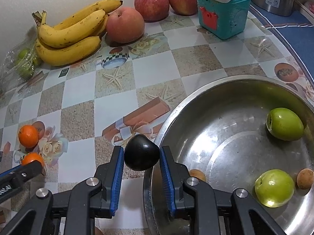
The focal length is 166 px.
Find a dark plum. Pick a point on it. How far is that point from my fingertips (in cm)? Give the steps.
Where the fingertips would meet: pixel (141, 153), depth ≈ 12.9 cm
Dark plum: pixel (141, 156), depth ≈ 11.8 cm
Ahead = object depth - fingertip depth = 11.8 - 12.9 = -1.1 cm
Right of the fingertips ≈ 0.0 cm
Down from the fingertips ≈ -0.1 cm
Total distance = √(ahead² + right² + down²) = √((-1.1)² + 0.0² + (-0.1)²) = 1.1 cm
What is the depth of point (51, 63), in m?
0.31
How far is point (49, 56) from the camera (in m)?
0.31
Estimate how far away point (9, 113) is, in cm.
30.7
